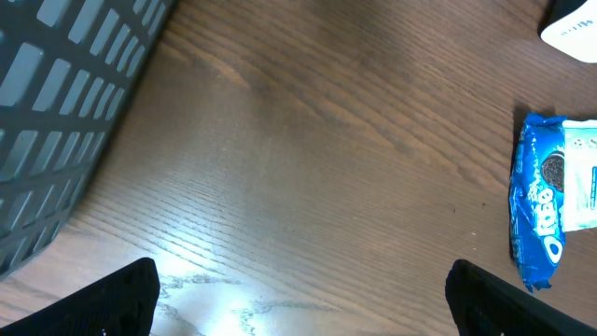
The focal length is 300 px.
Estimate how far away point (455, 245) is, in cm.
34.6
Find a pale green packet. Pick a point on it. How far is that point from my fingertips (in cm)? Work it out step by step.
Where the fingertips would meet: pixel (297, 276), depth: about 9.5 cm
Pale green packet: pixel (579, 218), depth: about 34.5 cm
Ahead = object depth - fingertip depth = 34.5 - 9.5 = 25.0 cm
Right of the fingertips: about 32.2 cm
Down from the fingertips: about 2.4 cm
Distance = sqrt(ahead^2 + right^2 + down^2) = sqrt(25.0^2 + 32.2^2 + 2.4^2) = 40.8 cm
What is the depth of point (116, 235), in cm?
27.5
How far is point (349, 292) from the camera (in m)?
0.32
